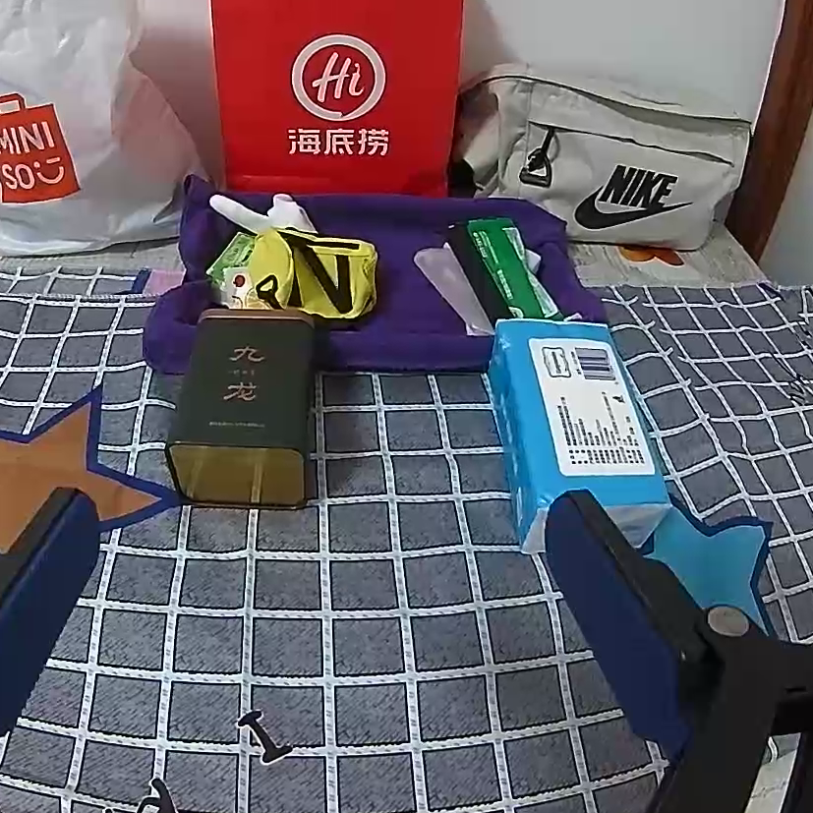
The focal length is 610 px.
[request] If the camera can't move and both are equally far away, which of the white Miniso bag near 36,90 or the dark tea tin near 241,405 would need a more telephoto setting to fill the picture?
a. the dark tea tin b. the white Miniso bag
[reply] a
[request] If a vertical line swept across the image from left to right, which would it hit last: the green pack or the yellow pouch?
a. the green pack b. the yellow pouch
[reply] a
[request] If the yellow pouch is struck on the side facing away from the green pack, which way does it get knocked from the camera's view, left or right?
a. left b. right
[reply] b
